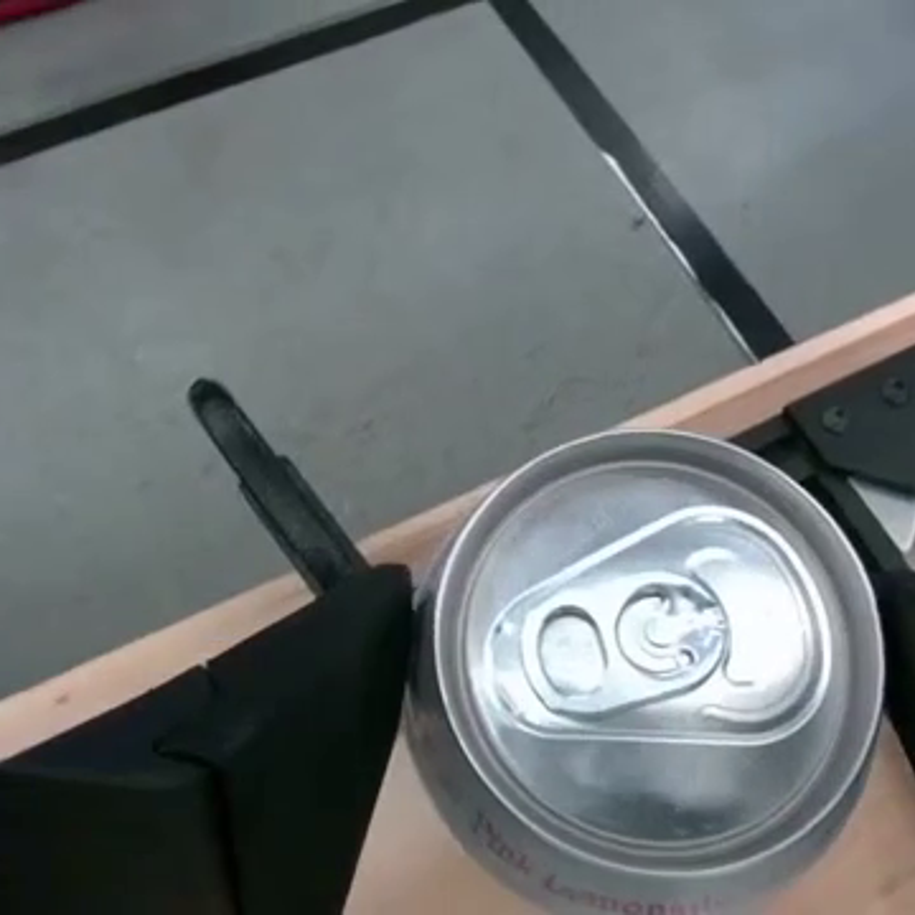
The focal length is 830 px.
| distance from fingertips to the upright silver-topped can at (651,634) | 10 mm. |
